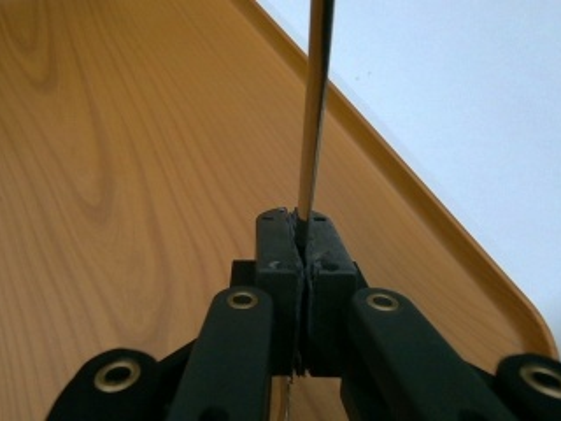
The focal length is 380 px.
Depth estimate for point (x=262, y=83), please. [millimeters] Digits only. 230
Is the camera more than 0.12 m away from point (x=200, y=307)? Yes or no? Yes.
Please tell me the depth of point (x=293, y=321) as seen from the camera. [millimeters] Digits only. 75
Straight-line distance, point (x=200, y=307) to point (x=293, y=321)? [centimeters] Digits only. 10.0
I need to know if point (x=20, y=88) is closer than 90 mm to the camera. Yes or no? No.
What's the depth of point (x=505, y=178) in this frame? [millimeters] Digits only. 215
